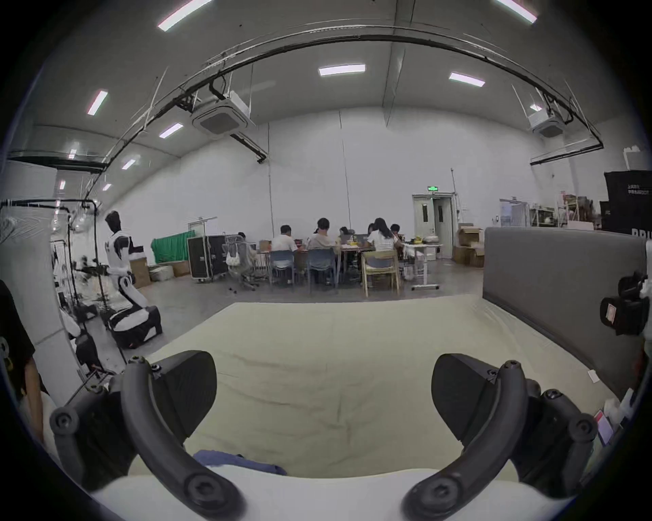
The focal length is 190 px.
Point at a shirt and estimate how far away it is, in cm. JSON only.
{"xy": [383, 245], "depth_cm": 287.3}
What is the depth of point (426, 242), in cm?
299.9
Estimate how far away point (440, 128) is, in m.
4.875
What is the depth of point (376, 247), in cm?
292.6
